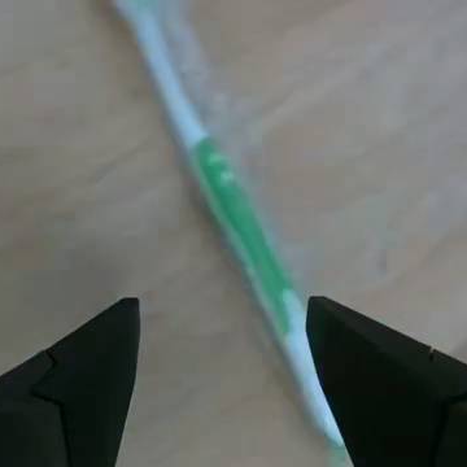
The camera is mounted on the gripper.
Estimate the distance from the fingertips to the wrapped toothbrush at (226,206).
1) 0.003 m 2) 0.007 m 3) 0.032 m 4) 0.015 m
3
